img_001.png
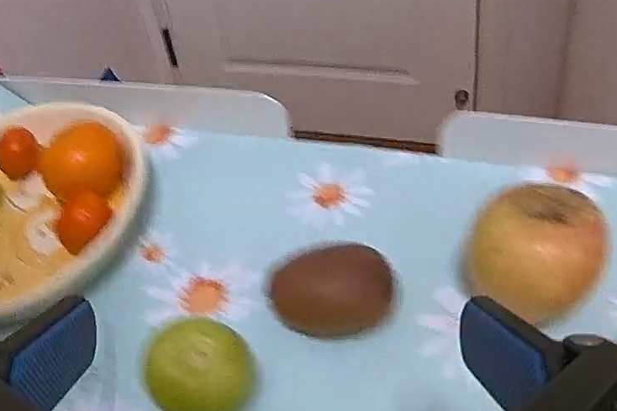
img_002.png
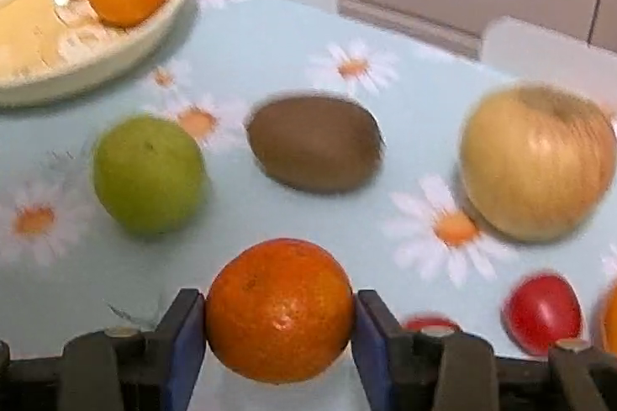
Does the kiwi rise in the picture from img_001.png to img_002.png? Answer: yes
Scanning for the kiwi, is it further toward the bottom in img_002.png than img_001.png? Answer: no
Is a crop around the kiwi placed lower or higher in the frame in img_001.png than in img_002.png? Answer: lower
